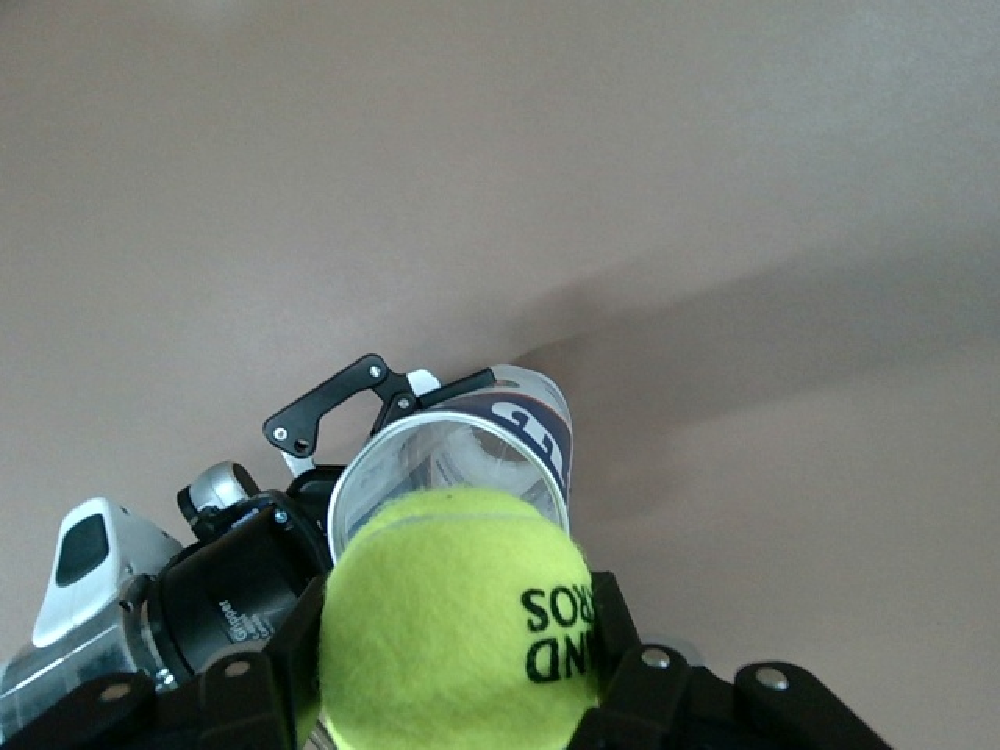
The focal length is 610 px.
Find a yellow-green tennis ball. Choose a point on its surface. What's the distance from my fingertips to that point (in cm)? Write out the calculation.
Where the fingertips would meet: at (464, 597), depth: about 16.4 cm
Yellow-green tennis ball: at (457, 636), depth: about 11.7 cm
Ahead = object depth - fingertip depth = 11.7 - 16.4 = -4.7 cm
Right of the fingertips: about 0.2 cm
Down from the fingertips: about -1.0 cm
Straight-line distance = sqrt(ahead^2 + right^2 + down^2) = sqrt((-4.7)^2 + 0.2^2 + (-1.0)^2) = 4.8 cm
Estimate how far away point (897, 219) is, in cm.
31.3
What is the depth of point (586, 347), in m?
0.374
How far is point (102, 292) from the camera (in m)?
0.454
